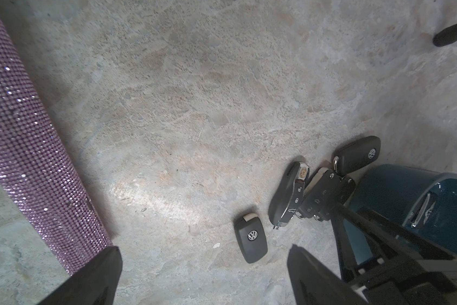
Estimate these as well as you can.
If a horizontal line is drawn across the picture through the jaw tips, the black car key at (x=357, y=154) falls above it.
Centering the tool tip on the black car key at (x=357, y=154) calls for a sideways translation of 189 millimeters right.
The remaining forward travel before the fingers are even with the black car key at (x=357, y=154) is 135 millimeters.
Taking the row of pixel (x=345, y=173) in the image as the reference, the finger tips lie below it.
